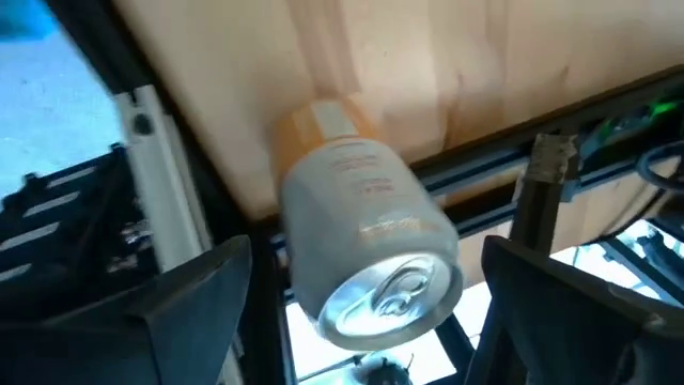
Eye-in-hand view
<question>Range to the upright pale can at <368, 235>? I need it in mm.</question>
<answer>130 millimetres</answer>
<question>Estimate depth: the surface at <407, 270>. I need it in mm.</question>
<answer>135 millimetres</answer>
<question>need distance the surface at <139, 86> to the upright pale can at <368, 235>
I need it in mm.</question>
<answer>134 millimetres</answer>
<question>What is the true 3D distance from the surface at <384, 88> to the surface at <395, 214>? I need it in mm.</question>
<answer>102 millimetres</answer>
